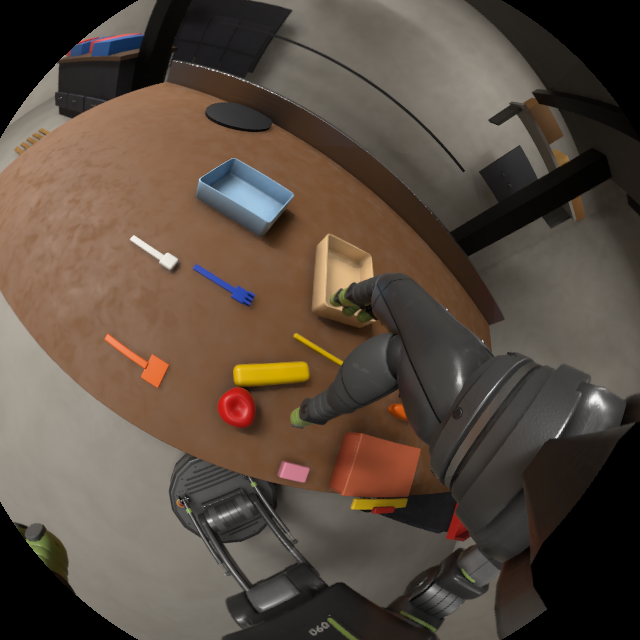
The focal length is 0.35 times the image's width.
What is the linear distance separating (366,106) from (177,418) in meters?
4.32

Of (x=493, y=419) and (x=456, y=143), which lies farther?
(x=456, y=143)

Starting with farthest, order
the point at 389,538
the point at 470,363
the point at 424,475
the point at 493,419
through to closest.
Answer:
the point at 389,538 > the point at 424,475 > the point at 470,363 > the point at 493,419

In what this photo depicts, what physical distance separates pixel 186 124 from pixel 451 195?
4.40 m

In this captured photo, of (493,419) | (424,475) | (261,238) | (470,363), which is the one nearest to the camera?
(493,419)

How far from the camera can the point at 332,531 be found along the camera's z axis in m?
1.08

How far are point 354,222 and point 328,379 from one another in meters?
0.47

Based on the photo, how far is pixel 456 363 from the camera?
6.6 centimetres

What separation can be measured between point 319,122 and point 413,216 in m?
0.53

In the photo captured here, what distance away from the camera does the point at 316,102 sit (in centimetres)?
249.1

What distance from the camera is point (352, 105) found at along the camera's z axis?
2417mm

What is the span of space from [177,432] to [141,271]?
25.9 cm

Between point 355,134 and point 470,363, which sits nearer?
point 470,363

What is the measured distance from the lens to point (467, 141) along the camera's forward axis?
7.339ft

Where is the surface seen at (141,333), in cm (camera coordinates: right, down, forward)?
(-26.6, 2.0, 25.6)

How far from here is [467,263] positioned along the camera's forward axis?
87.9cm

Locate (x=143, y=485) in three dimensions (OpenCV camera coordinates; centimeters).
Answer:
(-92.2, 86.5, 65.8)

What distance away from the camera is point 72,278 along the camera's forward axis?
0.20m

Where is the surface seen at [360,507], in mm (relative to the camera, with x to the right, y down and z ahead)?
(70, 322, 281)

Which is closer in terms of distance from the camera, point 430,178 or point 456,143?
point 456,143

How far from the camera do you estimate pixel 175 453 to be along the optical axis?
0.83 metres

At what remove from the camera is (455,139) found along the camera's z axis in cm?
231.1

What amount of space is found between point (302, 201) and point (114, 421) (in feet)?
4.33
